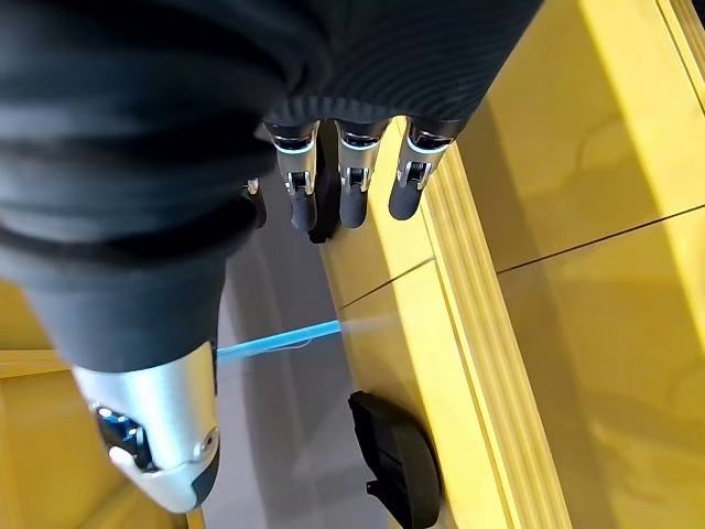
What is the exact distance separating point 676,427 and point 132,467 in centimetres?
64.7

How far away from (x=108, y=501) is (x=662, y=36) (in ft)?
2.435

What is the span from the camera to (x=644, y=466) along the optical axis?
20.46 inches

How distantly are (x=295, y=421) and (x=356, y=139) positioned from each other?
0.904 metres

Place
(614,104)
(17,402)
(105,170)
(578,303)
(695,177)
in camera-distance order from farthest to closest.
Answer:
(578,303) → (614,104) → (695,177) → (17,402) → (105,170)

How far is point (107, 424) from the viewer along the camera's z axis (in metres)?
0.072

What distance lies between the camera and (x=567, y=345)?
609mm

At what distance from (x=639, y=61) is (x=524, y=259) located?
33.7 centimetres

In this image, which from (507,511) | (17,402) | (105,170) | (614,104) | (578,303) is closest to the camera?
(105,170)

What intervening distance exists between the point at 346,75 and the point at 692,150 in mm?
477

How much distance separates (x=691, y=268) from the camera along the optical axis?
1.302 ft

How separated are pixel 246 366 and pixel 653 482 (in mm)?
834

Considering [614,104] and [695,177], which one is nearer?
[695,177]

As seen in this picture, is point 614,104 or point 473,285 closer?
point 473,285

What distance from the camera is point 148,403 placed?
7.0cm

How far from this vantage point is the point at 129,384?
0.067 m

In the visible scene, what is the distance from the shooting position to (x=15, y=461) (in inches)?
9.84

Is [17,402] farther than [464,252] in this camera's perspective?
Yes

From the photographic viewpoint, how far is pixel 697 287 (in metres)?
0.395

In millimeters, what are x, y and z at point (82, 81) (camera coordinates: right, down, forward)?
(-28, -22, 39)

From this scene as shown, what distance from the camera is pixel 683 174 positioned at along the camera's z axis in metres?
0.372

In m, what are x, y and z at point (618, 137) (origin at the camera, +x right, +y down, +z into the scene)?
(0.346, -0.176, 0.424)

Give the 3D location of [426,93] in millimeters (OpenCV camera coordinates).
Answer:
(21, -43, 80)
